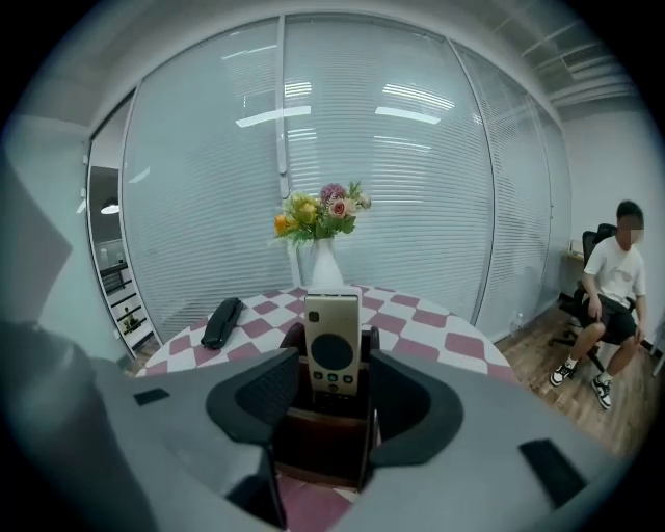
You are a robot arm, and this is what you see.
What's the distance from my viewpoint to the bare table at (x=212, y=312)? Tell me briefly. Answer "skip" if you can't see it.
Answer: skip
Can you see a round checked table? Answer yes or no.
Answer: yes
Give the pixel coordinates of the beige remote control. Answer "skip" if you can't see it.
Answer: (x=334, y=347)
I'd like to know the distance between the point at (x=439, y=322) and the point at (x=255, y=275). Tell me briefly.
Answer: Straight line: 68.1 cm.
